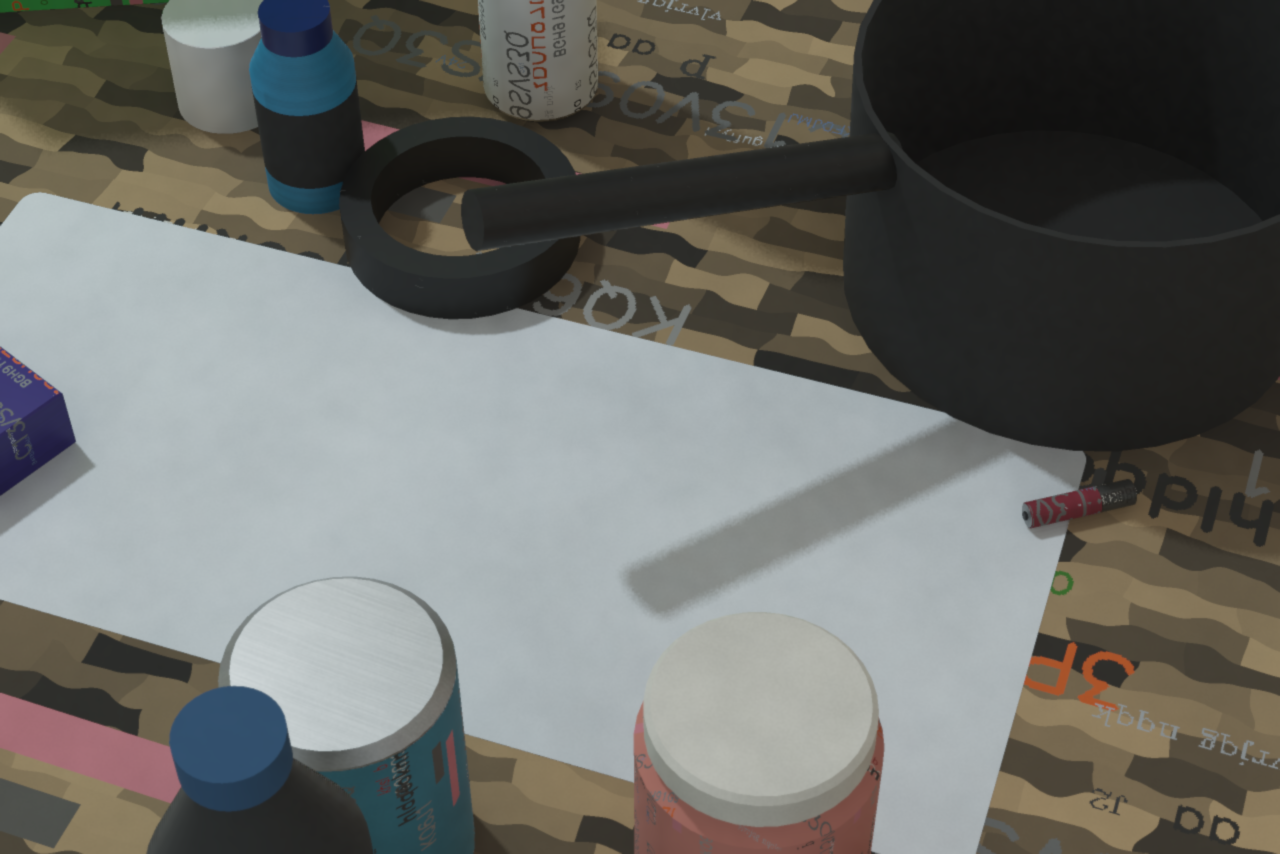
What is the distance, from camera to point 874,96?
958mm

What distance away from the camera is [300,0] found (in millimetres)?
957

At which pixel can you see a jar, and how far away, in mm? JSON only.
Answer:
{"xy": [757, 743], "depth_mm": 663}

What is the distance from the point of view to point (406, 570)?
0.87 meters

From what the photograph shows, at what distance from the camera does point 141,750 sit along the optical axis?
820 mm

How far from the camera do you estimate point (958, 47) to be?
0.99 meters

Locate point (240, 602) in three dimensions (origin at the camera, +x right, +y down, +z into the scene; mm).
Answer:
(-151, 66, 864)

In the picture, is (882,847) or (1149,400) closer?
(882,847)

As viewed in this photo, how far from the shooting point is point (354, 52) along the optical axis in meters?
1.08

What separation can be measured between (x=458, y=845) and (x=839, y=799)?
15.6 cm

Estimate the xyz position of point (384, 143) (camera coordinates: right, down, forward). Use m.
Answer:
(-0.112, -0.124, 1.003)

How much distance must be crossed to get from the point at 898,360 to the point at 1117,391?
0.09 meters

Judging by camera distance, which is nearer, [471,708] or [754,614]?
[754,614]

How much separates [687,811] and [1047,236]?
279mm

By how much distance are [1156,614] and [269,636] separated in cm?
34.1

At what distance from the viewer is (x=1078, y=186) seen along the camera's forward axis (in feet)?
3.32

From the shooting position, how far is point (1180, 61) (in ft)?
3.25

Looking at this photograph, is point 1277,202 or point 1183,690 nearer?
point 1183,690
